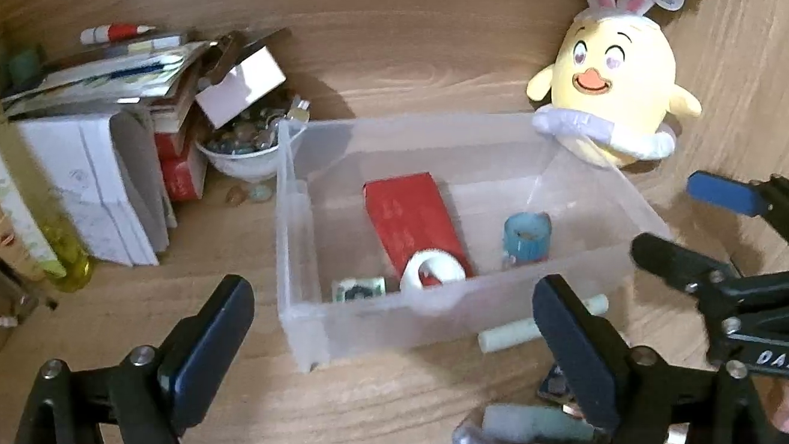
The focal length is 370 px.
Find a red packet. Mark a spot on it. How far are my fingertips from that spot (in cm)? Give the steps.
Where the fingertips would meet: pixel (393, 274), depth ≈ 13.1 cm
Red packet: pixel (405, 208), depth ≈ 28.0 cm
Ahead = object depth − fingertip depth = 28.0 − 13.1 = 14.9 cm
Right of the fingertips ≈ 0.9 cm
Down from the fingertips ≈ -1.2 cm
Straight-line distance = √(ahead² + right² + down²) = √(14.9² + 0.9² + (-1.2)²) = 15.0 cm
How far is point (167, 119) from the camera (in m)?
0.236
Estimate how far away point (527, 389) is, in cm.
19.7
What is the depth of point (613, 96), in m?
0.316
